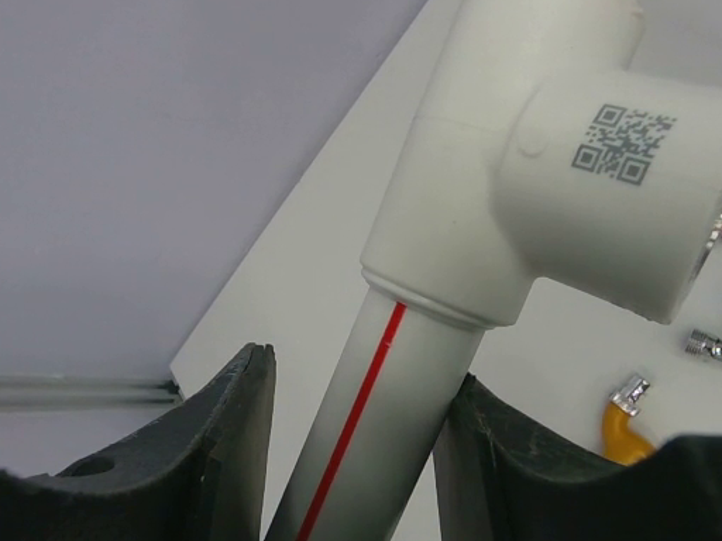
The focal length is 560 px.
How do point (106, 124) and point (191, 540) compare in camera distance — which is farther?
point (106, 124)

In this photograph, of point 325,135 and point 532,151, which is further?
point 325,135

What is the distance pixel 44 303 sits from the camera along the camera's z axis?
0.59 meters

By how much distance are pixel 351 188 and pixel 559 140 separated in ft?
1.83

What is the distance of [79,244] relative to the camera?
1.857 ft

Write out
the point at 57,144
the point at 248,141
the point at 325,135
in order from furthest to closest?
1. the point at 325,135
2. the point at 248,141
3. the point at 57,144

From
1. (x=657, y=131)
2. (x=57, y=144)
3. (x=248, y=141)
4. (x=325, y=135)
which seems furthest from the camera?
(x=325, y=135)

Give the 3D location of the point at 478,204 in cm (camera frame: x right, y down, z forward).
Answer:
(1.8, -1.0, 8.4)

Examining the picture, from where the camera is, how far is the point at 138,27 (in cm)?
46.6

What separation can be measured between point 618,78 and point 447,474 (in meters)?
0.08

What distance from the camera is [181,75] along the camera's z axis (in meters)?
0.51

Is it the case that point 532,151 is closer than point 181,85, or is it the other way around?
point 532,151

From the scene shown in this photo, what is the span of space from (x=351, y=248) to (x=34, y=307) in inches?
13.50

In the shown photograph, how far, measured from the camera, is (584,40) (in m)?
0.08

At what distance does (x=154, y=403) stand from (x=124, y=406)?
0.04m

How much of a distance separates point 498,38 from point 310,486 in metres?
0.08

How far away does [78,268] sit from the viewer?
0.58 meters

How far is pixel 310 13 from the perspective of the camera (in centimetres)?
55.0

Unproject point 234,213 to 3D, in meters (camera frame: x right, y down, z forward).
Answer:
(-0.150, -0.067, 0.661)

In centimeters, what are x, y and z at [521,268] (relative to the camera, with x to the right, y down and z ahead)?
(2.5, 0.0, 8.8)

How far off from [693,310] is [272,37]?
44.0 cm

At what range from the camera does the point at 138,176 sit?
556 millimetres

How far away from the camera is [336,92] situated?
63.1 cm
